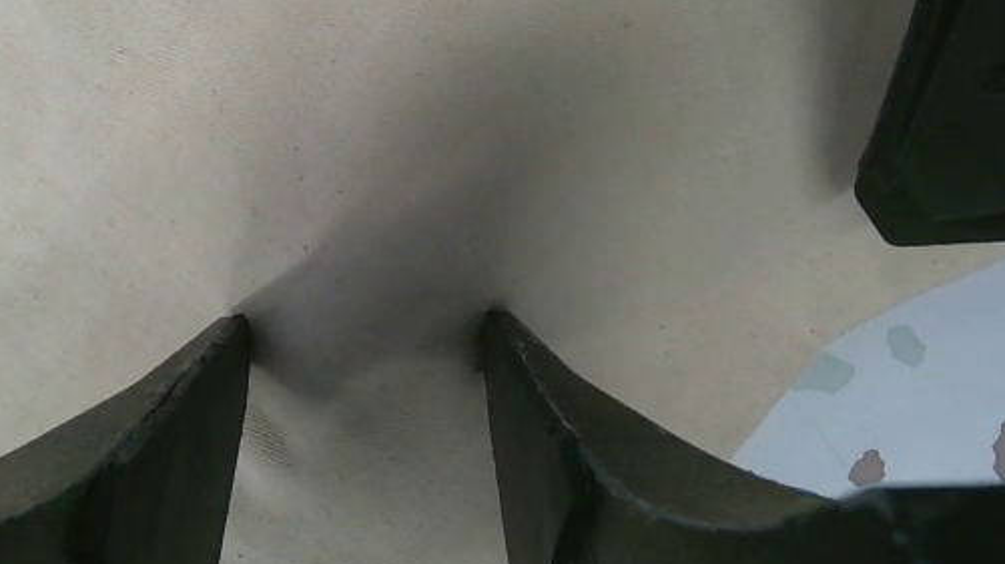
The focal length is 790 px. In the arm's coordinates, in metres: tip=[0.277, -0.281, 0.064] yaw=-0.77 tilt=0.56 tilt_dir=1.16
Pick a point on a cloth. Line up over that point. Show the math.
Cloth: at (352, 25)
Going straight down, the gripper lands at: (376, 312)
Error right in the image ≈ -0.004 m
Error up in the image ≈ 0.056 m
Image right, in the arm's axes = (cos(yaw), sin(yaw)) = (cos(-0.77), sin(-0.77)) = (0.718, -0.696)
Image up, in the arm's axes = (-sin(yaw), cos(yaw)) = (0.696, 0.718)
Move = error right × image right + error up × image up = -0.004 × (0.718, -0.696) + 0.056 × (0.696, 0.718) = (0.036, 0.043) m
New position = tip + move = (0.277, -0.281) + (0.036, 0.043) = (0.313, -0.238) m
Distance to move = √(0.036² + 0.043²) = 0.056 m
Already lined up (within 0.02 m)? 0.056 ≥ 0.02, so no
